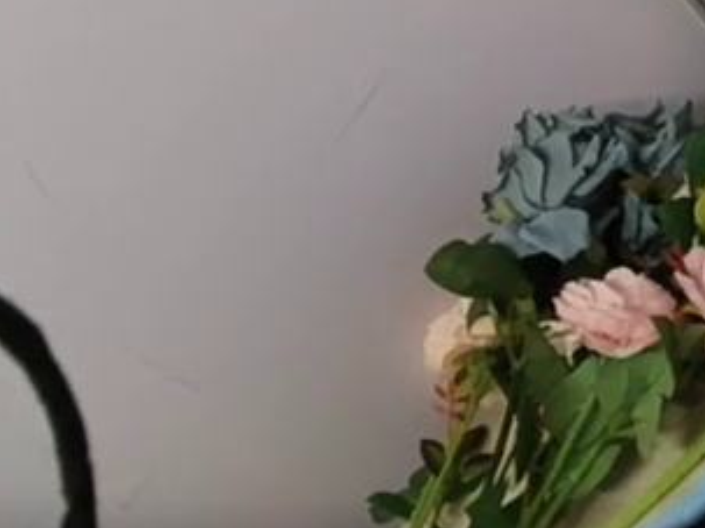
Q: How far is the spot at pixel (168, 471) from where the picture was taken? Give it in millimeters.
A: Roughly 710 mm
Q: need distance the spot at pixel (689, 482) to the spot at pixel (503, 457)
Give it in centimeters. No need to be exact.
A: Roughly 11 cm
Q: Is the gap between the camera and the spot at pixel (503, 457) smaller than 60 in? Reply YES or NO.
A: YES
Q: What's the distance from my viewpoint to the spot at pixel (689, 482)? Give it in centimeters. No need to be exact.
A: Roughly 54 cm
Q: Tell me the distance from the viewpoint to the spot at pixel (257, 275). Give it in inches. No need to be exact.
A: Roughly 28 in
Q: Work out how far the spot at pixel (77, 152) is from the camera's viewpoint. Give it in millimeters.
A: Roughly 679 mm
